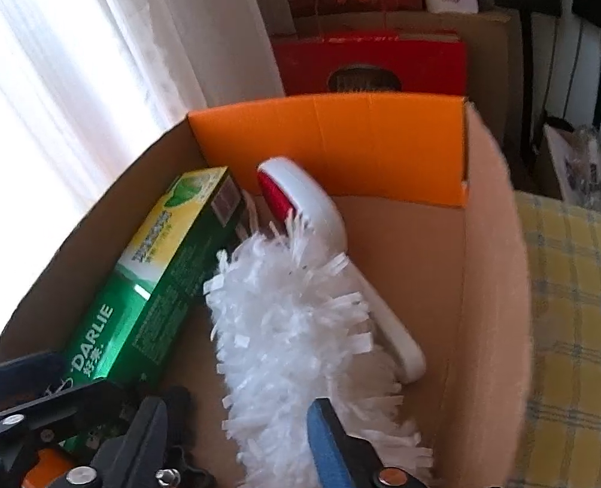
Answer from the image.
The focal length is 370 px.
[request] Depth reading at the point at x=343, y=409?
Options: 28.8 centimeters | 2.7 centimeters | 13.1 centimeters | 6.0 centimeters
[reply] 13.1 centimeters
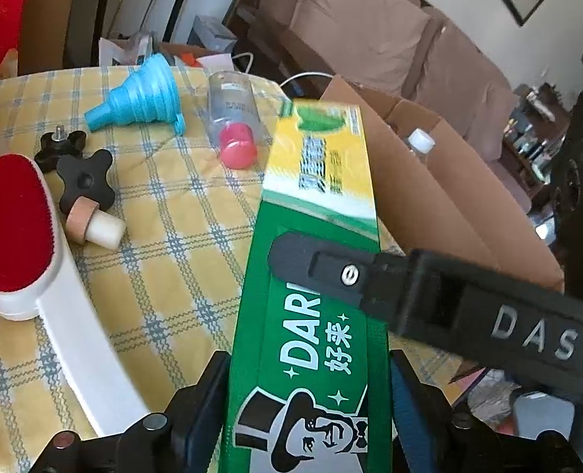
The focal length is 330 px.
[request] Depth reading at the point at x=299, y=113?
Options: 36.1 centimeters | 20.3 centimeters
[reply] 20.3 centimeters
